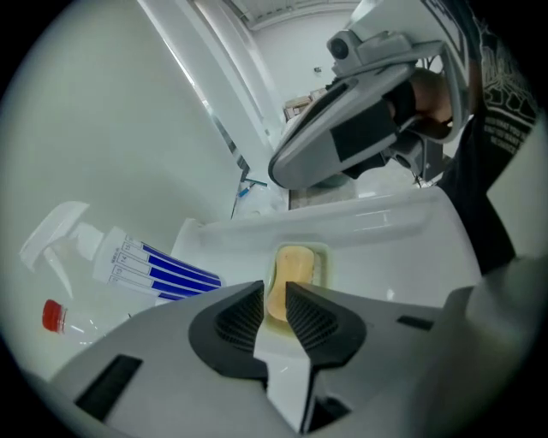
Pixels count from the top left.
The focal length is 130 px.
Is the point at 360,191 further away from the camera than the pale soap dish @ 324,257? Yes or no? yes
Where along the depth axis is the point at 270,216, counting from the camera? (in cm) 22 cm
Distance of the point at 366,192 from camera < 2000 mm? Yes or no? yes
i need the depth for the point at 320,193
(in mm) 1207 mm
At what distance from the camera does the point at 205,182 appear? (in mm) 634 mm
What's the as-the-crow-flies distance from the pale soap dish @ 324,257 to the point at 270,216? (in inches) 4 in
